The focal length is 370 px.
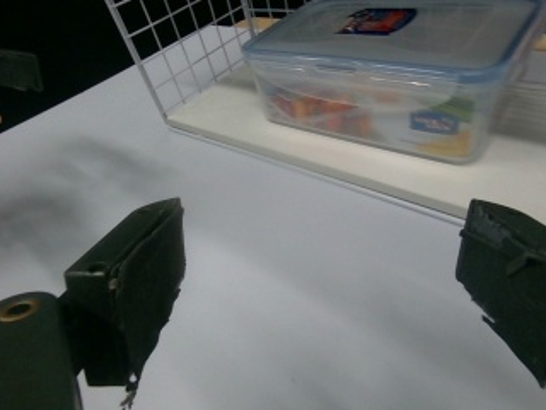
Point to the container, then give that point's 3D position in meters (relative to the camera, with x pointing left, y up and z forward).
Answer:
[401,72], at (-0.075, 0.077, 0.213)

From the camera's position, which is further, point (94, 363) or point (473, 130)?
point (473, 130)

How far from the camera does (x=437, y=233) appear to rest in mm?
224

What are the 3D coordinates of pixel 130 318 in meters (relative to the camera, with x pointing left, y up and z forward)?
(0.026, -0.021, 0.068)

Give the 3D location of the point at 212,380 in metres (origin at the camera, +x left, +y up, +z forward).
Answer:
(0.031, -0.089, 0.189)

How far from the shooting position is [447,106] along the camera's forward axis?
21.6cm

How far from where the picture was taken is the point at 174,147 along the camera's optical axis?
14.37 inches

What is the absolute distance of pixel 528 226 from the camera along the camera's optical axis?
77 millimetres

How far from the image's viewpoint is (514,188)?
0.715 ft

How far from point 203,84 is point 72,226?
0.769 ft

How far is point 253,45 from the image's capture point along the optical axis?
11.53 inches

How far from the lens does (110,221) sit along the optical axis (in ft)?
0.993

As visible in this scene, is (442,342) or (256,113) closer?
(442,342)

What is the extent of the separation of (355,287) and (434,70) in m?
0.129

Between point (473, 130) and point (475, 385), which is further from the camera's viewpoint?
point (473, 130)

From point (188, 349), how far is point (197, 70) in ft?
1.290

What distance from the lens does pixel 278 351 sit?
0.632 ft

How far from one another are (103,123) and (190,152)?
0.156 m
